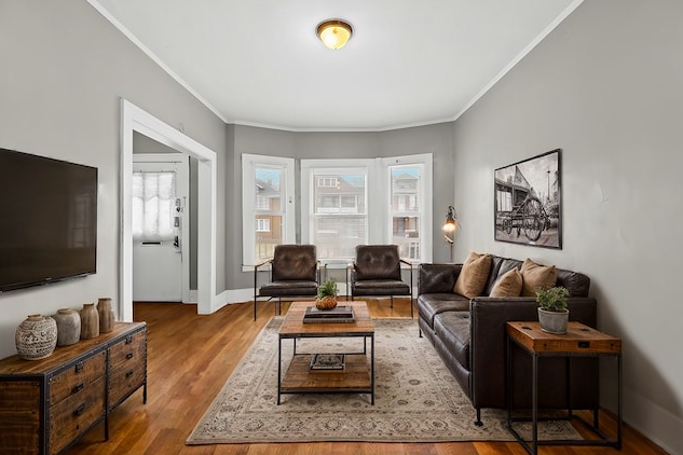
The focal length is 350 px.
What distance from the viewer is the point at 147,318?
4.59 meters

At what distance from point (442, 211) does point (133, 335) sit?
4345 millimetres

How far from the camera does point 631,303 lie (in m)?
2.09

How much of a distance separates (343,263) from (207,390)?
10.8 ft

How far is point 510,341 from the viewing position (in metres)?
2.10

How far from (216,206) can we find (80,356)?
332 centimetres

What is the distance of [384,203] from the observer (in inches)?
224

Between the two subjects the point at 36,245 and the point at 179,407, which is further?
the point at 179,407

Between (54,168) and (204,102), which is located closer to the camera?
(54,168)

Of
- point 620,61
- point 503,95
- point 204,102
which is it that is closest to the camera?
point 620,61

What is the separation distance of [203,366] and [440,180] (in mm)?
4080

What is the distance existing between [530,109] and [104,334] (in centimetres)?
377

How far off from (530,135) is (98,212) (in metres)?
3.62

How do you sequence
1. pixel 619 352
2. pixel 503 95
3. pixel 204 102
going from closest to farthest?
pixel 619 352 → pixel 503 95 → pixel 204 102

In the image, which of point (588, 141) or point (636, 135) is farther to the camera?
point (588, 141)

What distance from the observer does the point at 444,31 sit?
2900 mm

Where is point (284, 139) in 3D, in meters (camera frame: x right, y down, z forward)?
(-0.93, -1.43, 5.69)

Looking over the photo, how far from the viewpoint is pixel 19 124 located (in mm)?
1941

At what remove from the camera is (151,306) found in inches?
205

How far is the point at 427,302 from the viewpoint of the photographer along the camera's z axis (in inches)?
133

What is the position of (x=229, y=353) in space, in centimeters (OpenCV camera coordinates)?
(-107, 120, 335)

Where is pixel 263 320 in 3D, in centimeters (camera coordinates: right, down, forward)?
(-98, 118, 443)

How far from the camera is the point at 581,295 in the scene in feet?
7.73
